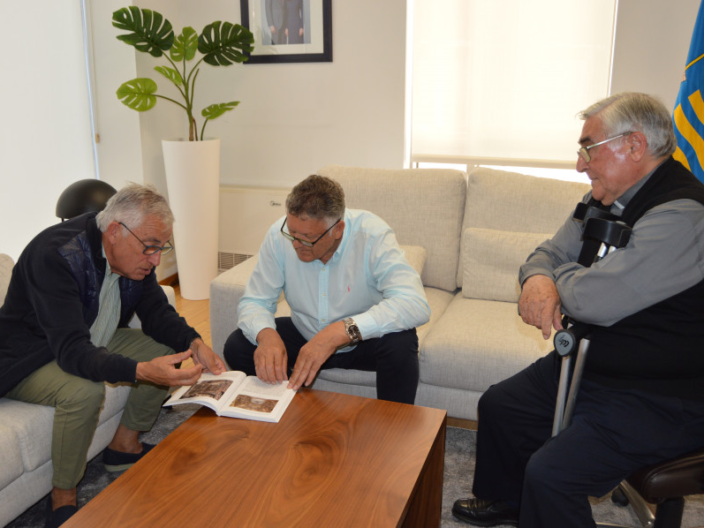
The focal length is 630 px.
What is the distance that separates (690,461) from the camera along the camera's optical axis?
153 centimetres

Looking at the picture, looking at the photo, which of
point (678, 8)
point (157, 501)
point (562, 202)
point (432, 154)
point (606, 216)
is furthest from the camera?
point (432, 154)

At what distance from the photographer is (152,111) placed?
13.1 ft

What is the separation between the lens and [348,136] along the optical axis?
411 centimetres

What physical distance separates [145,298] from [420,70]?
2.41 m

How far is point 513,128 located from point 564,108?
0.31m

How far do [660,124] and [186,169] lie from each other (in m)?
2.75

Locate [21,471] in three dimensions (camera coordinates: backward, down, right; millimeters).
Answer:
(-1787, 597, -949)

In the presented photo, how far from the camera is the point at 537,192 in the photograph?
9.09 feet

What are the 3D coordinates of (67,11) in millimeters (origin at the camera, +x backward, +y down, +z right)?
(-3735, -1516, -1704)

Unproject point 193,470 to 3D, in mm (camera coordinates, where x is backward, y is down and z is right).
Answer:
(-1488, 490, -376)

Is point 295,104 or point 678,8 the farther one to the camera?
point 295,104

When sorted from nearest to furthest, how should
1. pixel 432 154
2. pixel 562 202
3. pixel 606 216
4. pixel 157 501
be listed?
pixel 157 501 < pixel 606 216 < pixel 562 202 < pixel 432 154

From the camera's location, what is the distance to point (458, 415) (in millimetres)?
2380

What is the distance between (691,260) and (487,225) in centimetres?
136

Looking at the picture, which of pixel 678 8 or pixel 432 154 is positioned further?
pixel 432 154

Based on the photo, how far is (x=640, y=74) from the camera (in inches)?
136

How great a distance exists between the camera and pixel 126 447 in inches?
87.6

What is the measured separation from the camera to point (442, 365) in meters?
2.31

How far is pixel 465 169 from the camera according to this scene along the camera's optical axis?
400cm

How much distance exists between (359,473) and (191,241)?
2673 millimetres

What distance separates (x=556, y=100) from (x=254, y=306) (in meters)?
2.39
